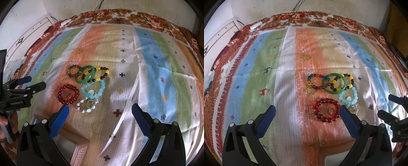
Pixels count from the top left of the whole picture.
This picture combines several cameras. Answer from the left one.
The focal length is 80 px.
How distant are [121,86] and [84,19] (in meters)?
0.82

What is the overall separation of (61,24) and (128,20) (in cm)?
76.5

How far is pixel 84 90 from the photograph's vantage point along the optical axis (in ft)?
0.73

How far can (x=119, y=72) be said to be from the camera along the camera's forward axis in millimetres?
235

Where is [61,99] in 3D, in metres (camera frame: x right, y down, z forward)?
(-0.123, 0.049, 0.213)

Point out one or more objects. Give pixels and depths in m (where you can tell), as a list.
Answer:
- white headboard [32,30]
- pink metal box [71,146]: 0.090 m

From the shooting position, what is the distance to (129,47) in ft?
0.96

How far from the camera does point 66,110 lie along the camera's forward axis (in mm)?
98

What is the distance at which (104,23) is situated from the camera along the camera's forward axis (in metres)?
0.49

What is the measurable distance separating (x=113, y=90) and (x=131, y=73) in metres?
0.08

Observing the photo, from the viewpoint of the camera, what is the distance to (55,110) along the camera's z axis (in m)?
0.20

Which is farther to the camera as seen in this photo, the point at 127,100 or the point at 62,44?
the point at 62,44

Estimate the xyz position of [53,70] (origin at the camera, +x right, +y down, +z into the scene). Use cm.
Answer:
(-20.3, -5.8, 28.7)

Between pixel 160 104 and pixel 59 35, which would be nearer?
pixel 160 104

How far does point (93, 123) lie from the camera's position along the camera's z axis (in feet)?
0.57

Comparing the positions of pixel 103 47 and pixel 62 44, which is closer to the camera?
pixel 103 47

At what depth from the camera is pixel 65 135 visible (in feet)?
0.37

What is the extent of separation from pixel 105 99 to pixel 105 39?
301 millimetres
